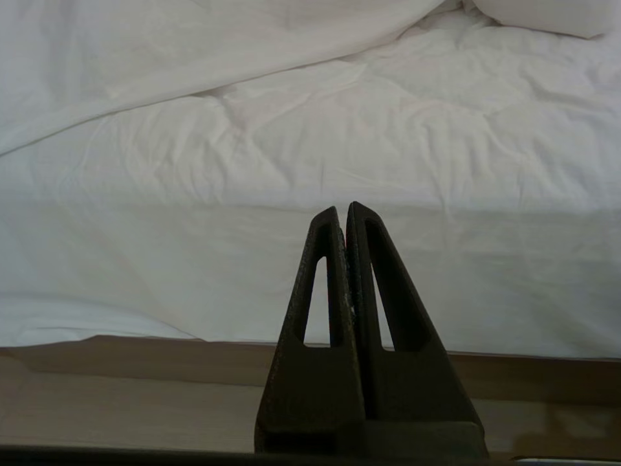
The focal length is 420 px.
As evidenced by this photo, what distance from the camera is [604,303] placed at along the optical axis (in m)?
0.466

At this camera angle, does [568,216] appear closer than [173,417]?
Yes

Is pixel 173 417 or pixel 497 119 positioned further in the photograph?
pixel 173 417

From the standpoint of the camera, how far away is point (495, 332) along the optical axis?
0.506 meters

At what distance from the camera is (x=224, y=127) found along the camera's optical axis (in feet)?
1.551

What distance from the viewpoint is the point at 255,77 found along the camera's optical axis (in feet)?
1.793

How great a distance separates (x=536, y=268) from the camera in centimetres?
44.9

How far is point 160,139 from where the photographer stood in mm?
467

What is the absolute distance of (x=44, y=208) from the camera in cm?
47.3

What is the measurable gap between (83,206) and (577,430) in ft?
2.958

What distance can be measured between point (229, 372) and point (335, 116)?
558 mm

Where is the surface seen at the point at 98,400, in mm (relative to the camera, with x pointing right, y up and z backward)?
(-425, -334, -829)

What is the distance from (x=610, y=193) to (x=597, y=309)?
0.141 m

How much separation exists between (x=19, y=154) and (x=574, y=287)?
63.4 centimetres

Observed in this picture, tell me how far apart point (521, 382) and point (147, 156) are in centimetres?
75.2

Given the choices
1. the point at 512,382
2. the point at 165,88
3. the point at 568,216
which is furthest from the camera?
the point at 512,382

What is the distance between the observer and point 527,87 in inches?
20.49

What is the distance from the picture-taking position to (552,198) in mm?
416

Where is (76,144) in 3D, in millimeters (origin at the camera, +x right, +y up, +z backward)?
(-264, 100, -471)

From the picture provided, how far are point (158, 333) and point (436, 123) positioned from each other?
443 millimetres

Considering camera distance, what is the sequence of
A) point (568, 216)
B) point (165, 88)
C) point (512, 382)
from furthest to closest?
point (512, 382) → point (165, 88) → point (568, 216)

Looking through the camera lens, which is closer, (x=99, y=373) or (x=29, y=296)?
(x=29, y=296)

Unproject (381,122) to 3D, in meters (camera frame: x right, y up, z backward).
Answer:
(0.077, 0.122, -0.468)
